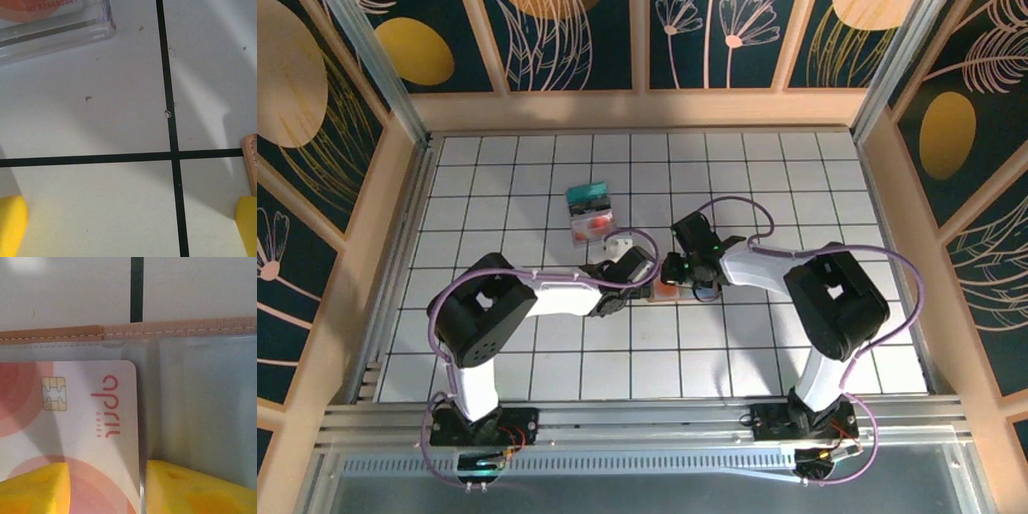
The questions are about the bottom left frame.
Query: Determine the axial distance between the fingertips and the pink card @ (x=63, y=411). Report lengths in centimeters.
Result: Roughly 1.2 centimeters.
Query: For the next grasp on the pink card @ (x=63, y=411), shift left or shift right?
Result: Left, I think.
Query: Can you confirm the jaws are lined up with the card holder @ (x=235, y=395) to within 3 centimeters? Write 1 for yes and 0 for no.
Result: 0
